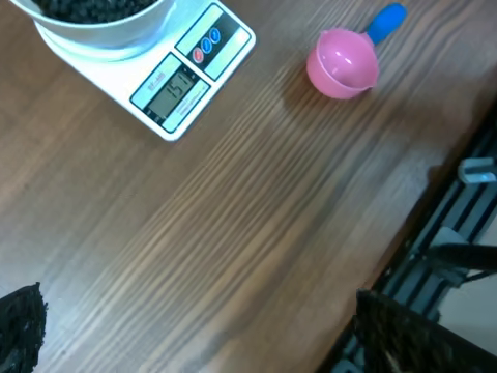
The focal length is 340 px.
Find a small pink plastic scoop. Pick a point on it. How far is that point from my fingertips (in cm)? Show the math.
Where the fingertips would meet: pixel (204, 306), depth ≈ 9.5 cm
Small pink plastic scoop: pixel (342, 66), depth ≈ 36.8 cm
Forward = object depth - fingertip depth = 36.8 - 9.5 = 27.3 cm
Right of the fingertips ≈ 14.9 cm
Down from the fingertips ≈ -16.6 cm
Distance = √(forward² + right² + down²) = √(27.3² + 14.9² + (-16.6)²) = 35.3 cm
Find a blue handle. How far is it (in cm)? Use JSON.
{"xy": [389, 19], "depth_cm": 36.4}
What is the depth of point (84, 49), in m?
0.31
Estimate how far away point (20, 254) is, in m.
0.33
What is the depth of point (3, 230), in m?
0.33
